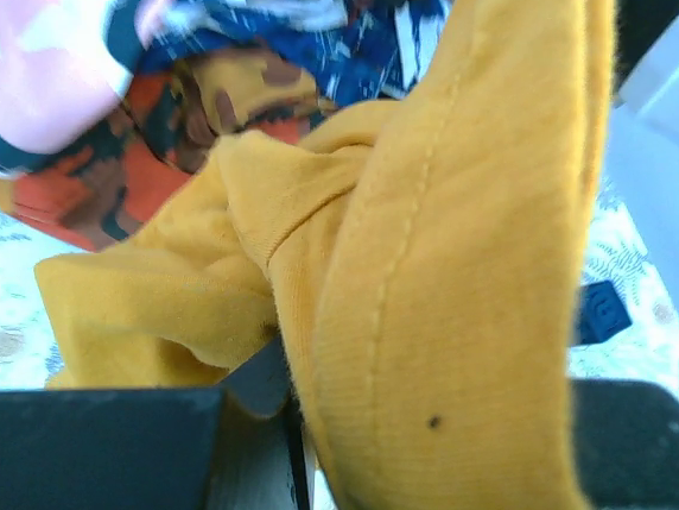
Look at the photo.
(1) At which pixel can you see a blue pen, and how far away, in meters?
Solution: I don't see any blue pen in this image.
(2) cloth visible? (Y/N)
Solution: Y
